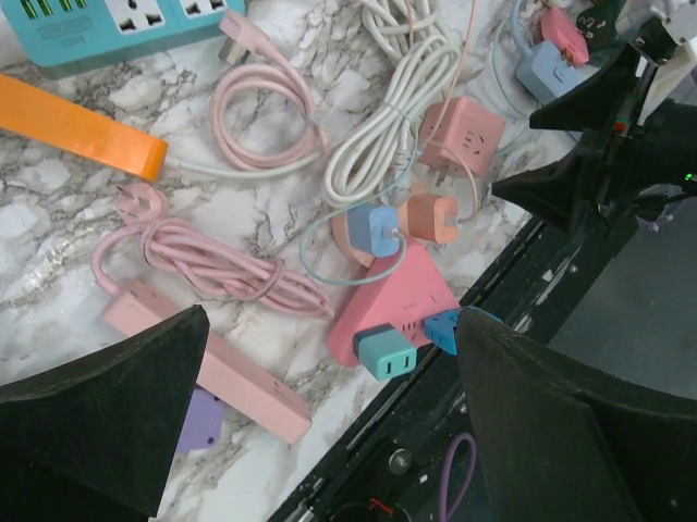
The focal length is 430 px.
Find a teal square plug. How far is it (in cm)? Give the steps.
Position in the image: (386, 352)
Edges: (378, 326), (393, 377)
Apparent span = sqrt((393 - 378)**2 + (377 - 326)**2) = 53 px
True span ~ 4.9 cm
Distance from the camera = focal length * true span / apparent span = 430 * 4.9 / 53 = 39.8 cm
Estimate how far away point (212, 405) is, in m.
0.361
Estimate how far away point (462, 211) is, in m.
0.486
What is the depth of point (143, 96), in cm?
34.2
